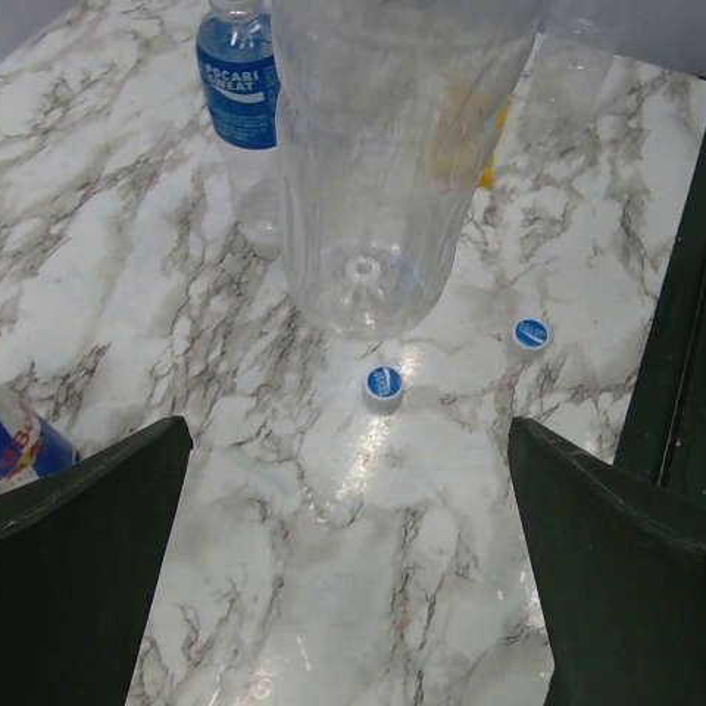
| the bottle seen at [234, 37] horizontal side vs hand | left |
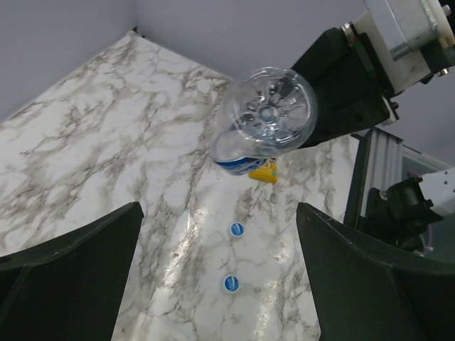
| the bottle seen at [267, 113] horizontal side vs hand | right |
